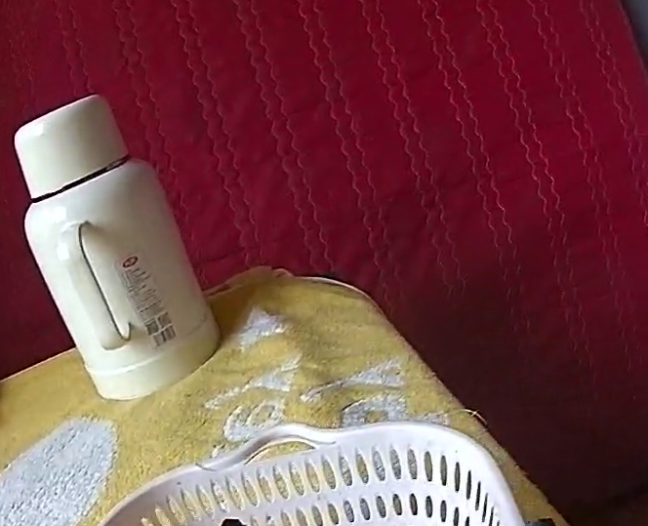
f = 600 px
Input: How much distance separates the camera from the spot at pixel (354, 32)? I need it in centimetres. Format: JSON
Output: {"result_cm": 98}
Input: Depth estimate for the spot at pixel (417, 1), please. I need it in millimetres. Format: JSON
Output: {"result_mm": 981}
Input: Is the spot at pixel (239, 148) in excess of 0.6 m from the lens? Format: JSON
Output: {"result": true}
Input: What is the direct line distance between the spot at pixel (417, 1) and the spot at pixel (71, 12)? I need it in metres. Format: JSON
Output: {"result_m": 0.60}
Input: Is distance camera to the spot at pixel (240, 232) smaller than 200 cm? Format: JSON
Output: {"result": true}
